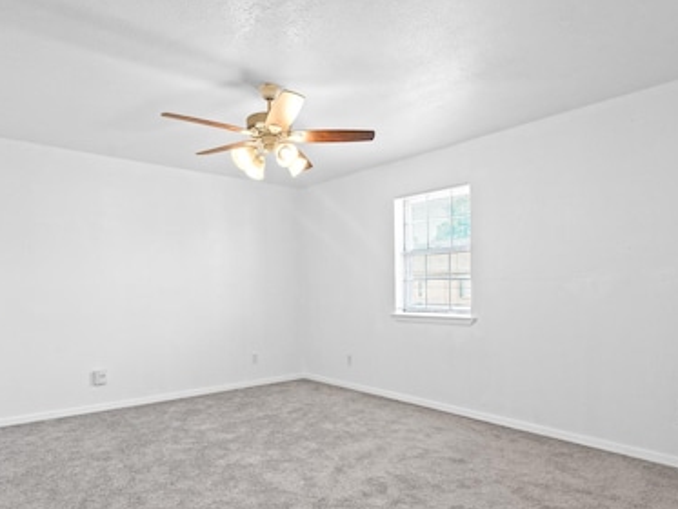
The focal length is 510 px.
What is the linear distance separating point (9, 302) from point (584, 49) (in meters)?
4.58

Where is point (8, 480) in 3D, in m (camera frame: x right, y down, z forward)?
(-1.99, 1.36, 2.89)

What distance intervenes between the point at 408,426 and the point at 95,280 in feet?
10.3

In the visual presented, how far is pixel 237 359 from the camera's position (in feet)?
18.5

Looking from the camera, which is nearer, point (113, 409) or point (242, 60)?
point (242, 60)

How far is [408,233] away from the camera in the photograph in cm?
526

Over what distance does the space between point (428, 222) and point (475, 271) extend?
856mm

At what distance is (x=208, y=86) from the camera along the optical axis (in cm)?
324

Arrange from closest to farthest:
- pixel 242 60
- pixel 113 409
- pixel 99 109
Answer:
pixel 242 60 → pixel 99 109 → pixel 113 409

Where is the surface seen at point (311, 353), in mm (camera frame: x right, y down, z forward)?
(-344, 1236, 6164)

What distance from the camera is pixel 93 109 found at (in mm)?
3654

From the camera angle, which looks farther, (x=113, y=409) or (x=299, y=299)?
(x=299, y=299)

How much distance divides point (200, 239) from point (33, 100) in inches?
89.4

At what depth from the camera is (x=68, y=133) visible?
4186 millimetres

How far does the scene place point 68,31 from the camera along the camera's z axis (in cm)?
258

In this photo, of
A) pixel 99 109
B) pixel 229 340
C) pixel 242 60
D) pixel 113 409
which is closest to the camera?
pixel 242 60

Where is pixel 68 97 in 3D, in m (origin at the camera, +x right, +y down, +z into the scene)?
(-1.81, -1.03, 3.42)

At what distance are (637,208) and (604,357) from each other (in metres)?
1.03

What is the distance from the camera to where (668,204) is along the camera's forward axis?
3314mm

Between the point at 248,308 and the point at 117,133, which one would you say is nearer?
the point at 117,133

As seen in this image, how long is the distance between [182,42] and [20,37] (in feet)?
2.65

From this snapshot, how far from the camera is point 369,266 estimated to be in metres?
5.46

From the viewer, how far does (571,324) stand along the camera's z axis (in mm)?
3750
